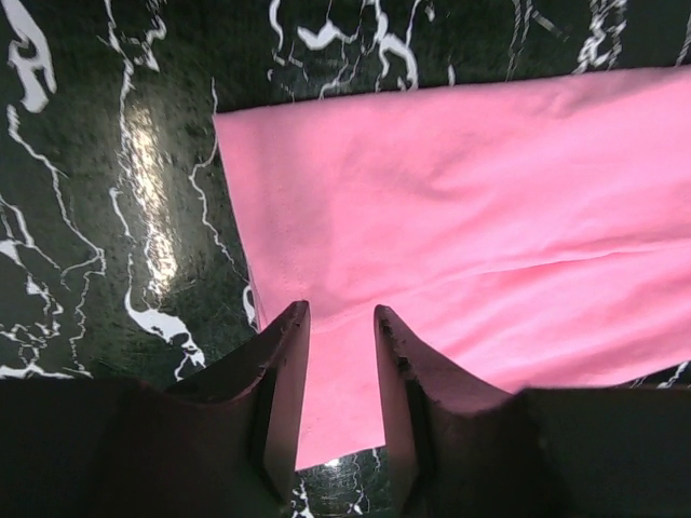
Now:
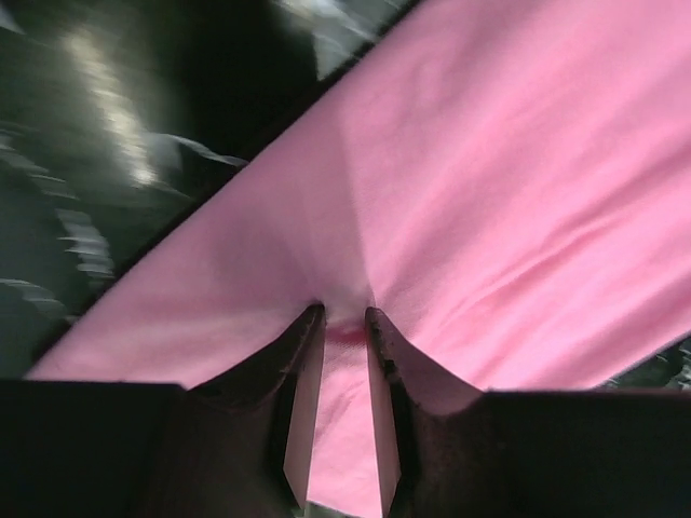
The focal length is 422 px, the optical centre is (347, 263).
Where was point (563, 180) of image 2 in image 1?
[652, 222]
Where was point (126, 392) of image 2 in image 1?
on the gripper
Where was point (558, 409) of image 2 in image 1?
on the gripper
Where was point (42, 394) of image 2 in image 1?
on the gripper
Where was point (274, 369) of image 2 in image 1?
on the gripper
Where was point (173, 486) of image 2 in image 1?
on the gripper
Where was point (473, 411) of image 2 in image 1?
on the gripper
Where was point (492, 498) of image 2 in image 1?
on the gripper
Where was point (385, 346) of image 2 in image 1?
on the gripper
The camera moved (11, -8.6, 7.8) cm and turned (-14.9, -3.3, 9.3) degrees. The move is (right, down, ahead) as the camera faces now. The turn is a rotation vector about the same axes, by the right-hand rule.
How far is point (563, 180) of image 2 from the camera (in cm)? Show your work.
In image 1: (652, 222)
Lens distortion: small
Corrected for the turn = (652, 222) rotated by (14.9, 3.3, -9.3) degrees = (696, 42)
Disparity in y = 42 - 180 = -138 px
Pixels from centre = 42 - 263 = -221 px
Depth = (focal length * move down - pixels from centre * move ahead) / disparity = (422 * (-8.6) - (-221) * 7.8) / (-138) = (-3629.2 - (-1723.8)) / (-138) = -1905.4 / (-138) = 13.8 cm
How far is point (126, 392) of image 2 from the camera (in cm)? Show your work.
In image 1: it moves with the camera, so can't triangulate
Estimated depth: about 3.4 cm
